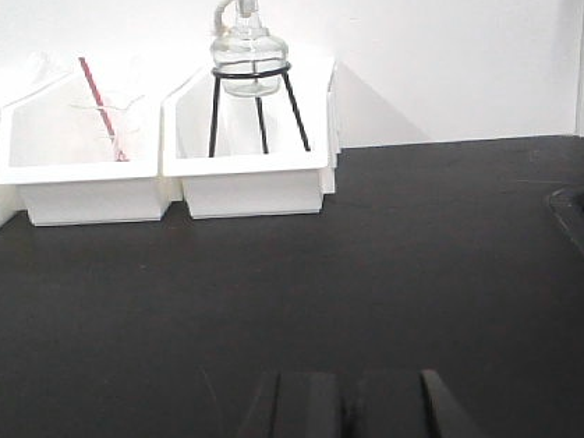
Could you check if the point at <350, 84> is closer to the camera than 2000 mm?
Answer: yes
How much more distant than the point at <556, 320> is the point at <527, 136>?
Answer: 389 mm
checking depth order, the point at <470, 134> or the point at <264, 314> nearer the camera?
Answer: the point at <264, 314>
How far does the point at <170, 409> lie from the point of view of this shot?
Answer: 425 mm
